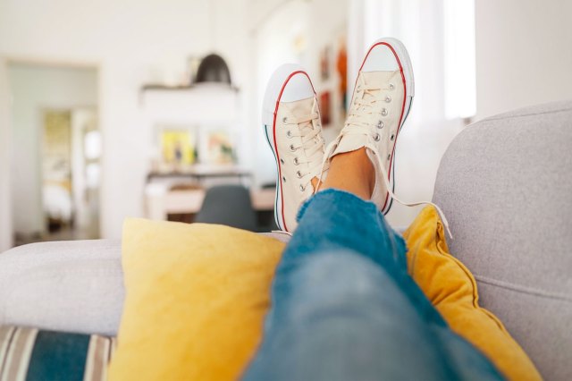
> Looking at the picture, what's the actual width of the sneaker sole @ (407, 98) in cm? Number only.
8.8
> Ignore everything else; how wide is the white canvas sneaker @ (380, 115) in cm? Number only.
8.2
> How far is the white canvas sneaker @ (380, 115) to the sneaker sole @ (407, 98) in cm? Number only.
7.1
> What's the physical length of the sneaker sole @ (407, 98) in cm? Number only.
25.5
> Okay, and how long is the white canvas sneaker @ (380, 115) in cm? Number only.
24.5
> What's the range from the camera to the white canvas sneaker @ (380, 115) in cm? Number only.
81.8
